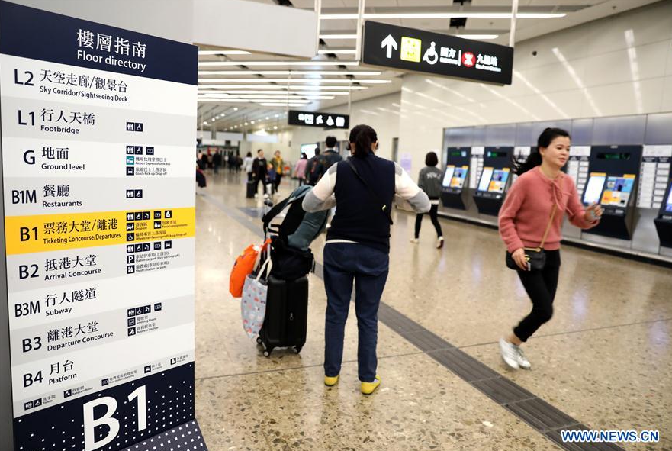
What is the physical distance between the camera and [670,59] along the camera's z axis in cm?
708

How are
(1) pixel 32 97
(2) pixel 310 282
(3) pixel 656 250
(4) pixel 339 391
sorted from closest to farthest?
1. (1) pixel 32 97
2. (4) pixel 339 391
3. (2) pixel 310 282
4. (3) pixel 656 250

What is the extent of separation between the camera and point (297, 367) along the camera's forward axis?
2.97 m

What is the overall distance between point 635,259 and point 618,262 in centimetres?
60

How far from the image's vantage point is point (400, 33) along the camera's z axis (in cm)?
469

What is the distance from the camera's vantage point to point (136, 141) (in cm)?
177

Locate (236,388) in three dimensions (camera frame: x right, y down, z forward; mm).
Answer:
(-590, 960, 2673)

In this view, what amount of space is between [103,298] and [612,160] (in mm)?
8726

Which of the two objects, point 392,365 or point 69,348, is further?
point 392,365

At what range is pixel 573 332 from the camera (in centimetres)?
387

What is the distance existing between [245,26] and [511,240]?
8.72 ft

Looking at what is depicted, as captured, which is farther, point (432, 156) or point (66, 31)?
point (432, 156)

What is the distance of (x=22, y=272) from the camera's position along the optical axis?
153 cm

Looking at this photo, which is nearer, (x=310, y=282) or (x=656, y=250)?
(x=310, y=282)

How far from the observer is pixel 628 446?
7.61 feet

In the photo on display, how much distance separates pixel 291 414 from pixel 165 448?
2.24 ft

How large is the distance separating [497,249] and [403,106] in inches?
311

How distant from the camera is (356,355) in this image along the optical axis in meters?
3.25

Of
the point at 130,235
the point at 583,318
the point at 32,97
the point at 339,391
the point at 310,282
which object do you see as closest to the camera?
the point at 32,97

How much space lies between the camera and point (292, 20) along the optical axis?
4.04 metres

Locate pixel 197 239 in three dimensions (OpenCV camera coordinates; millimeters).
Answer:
(-2142, 213, 7026)

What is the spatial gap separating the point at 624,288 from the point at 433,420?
14.1ft

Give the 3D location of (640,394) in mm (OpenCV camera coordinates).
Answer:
(1910, 1063, 2826)
